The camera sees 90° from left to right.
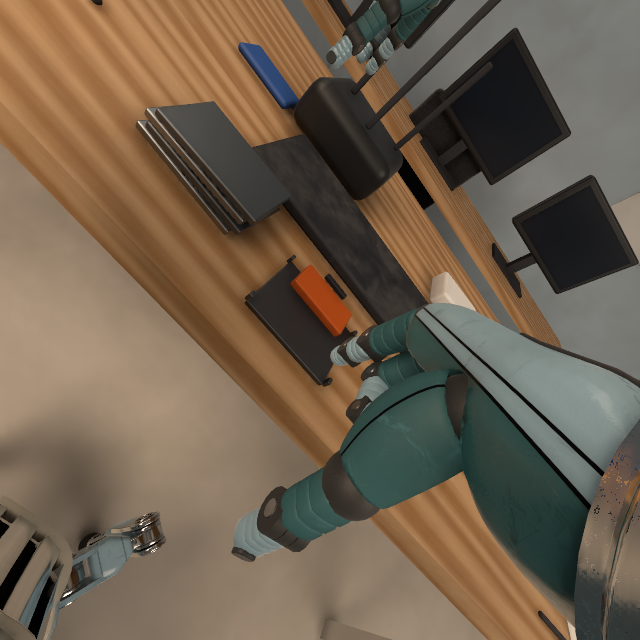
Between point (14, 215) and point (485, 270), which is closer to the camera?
point (14, 215)

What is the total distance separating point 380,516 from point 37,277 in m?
1.039

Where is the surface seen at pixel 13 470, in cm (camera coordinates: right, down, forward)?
(-68.0, 33.4, 70.4)

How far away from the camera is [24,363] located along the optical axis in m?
0.785

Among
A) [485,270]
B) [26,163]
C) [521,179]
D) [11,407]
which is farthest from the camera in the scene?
[521,179]

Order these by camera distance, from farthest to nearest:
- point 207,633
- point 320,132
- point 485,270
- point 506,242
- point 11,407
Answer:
point 506,242 > point 485,270 > point 207,633 > point 11,407 > point 320,132

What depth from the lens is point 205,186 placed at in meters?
0.363

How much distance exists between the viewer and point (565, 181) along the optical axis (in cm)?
196.7

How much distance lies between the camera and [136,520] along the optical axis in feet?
2.100

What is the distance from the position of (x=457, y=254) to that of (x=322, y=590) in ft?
7.395

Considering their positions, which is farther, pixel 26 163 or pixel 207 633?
pixel 207 633

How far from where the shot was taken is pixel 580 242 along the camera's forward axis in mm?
1370

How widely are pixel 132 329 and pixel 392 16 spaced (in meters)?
1.021

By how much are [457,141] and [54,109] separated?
1520mm

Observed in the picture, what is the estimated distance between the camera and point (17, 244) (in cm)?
86.9

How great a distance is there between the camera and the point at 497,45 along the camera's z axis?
1.161 meters

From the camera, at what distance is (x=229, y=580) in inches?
35.68

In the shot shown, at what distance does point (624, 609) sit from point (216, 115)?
0.488 m

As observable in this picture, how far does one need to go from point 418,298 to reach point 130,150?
521mm

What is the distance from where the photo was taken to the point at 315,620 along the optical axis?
102.8 cm

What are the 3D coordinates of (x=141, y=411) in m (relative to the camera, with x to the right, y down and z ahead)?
(-0.516, 0.265, 0.918)

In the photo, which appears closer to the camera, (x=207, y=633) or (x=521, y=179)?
(x=207, y=633)

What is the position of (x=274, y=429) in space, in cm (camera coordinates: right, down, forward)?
(-17.1, 41.3, 119.6)
